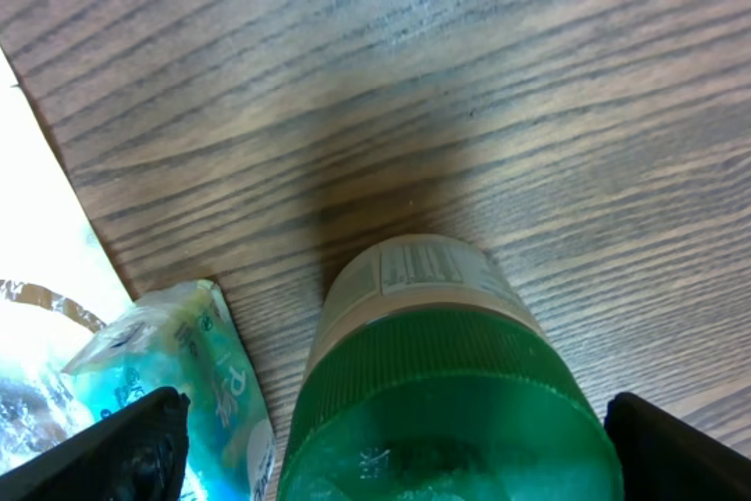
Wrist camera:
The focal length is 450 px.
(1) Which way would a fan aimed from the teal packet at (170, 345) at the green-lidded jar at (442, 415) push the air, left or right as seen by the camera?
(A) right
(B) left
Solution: A
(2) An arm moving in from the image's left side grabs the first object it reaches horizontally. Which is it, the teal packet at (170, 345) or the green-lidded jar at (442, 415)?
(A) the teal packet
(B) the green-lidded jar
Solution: A
